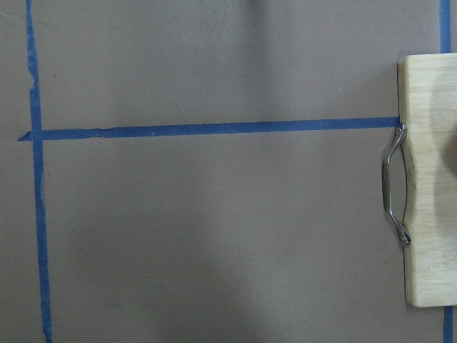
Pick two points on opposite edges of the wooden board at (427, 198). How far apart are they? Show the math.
Actual size ≈ 23.7 cm
Edges: (427, 55), (427, 306)
Size in pixels = 306 - 55 = 251 px
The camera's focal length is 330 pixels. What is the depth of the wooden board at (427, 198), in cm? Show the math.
Depth = focal length * actual size / size in pixels = 330 * 23.7 / 251 = 31.2 cm
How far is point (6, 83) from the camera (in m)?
0.321
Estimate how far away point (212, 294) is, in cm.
33.0
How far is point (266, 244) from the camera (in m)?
0.328
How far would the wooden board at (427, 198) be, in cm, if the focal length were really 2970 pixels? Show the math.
Depth = focal length * actual size / size in pixels = 2970 * 23.7 / 251 = 280.4 cm
